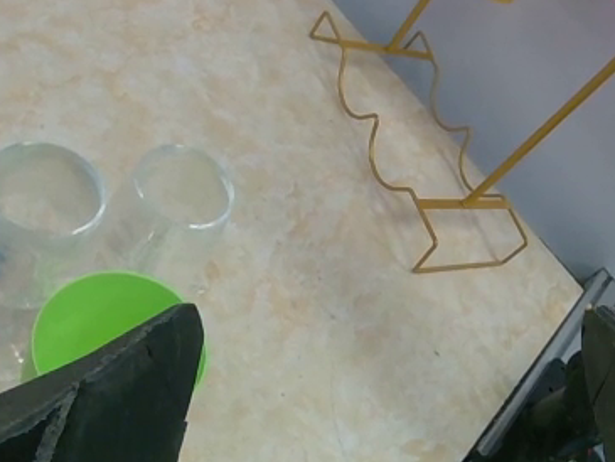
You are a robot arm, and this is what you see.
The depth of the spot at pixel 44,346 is 330 millimeters.
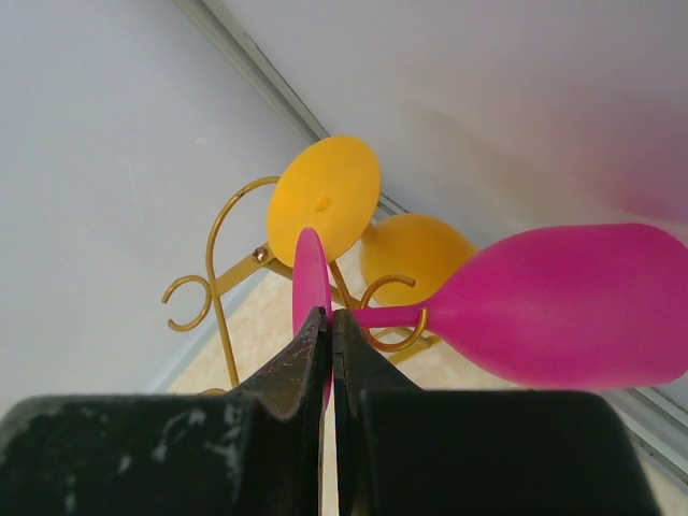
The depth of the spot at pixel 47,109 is 410 millimeters.
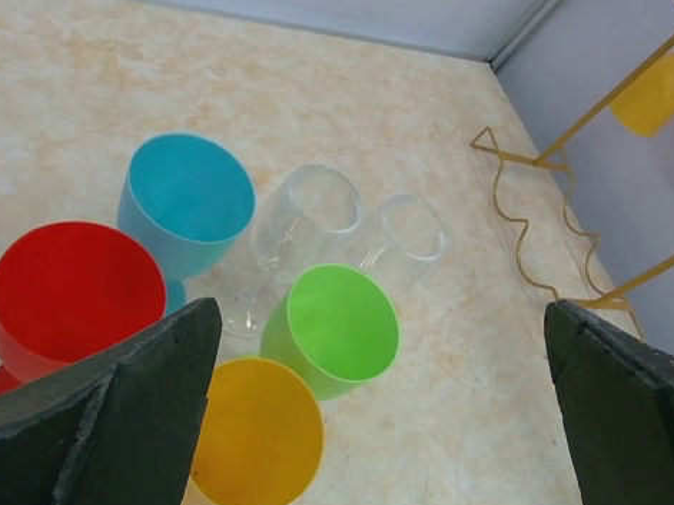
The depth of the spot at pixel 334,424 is 510 millimeters.
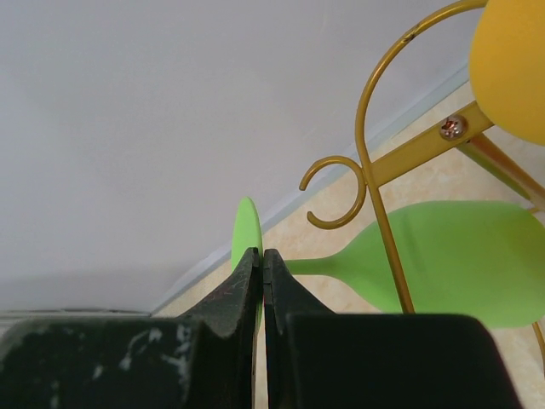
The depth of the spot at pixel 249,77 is 430 millimeters.
